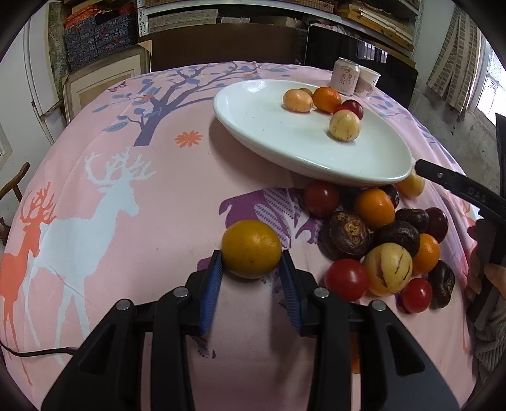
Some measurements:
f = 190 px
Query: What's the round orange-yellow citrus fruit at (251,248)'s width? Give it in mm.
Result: 36 mm.
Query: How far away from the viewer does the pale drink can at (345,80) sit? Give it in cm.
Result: 34.2 cm.
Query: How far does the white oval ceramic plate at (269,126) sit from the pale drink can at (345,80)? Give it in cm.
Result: 31.0 cm.
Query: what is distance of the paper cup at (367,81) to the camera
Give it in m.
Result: 0.342 m.
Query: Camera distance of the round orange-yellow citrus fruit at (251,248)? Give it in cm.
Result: 10.4 cm.
